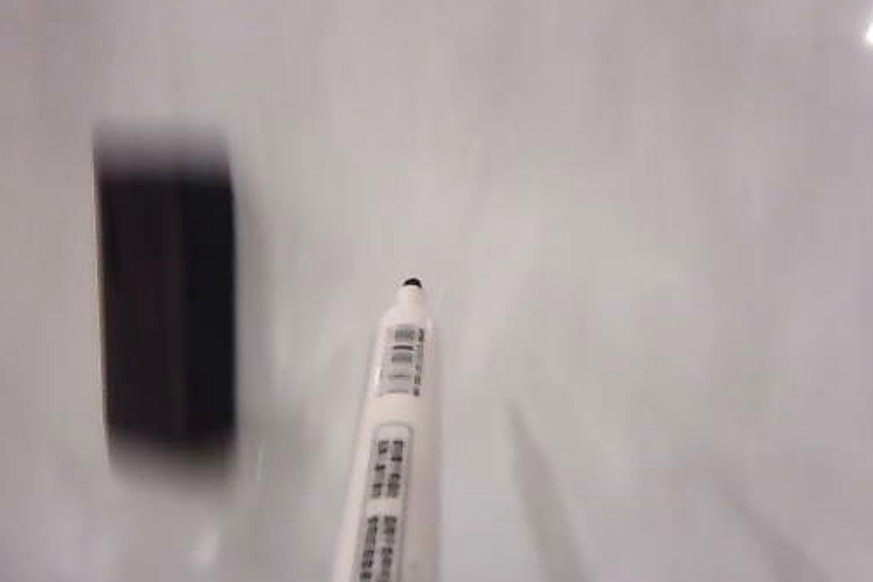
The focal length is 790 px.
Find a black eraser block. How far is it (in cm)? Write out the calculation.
Pixel: (164, 193)
Edge pixels: (162, 142), (173, 443)
Apparent size = √((173 − 162)² + (443 − 142)²) = 301 px
True size ≈ 12.3 cm
Distance from the camera = focal length × true size / apparent size = 790 × 12.3 / 301 = 32.3 cm
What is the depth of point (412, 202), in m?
0.29
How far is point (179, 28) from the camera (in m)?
0.33
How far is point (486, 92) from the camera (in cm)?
27.5
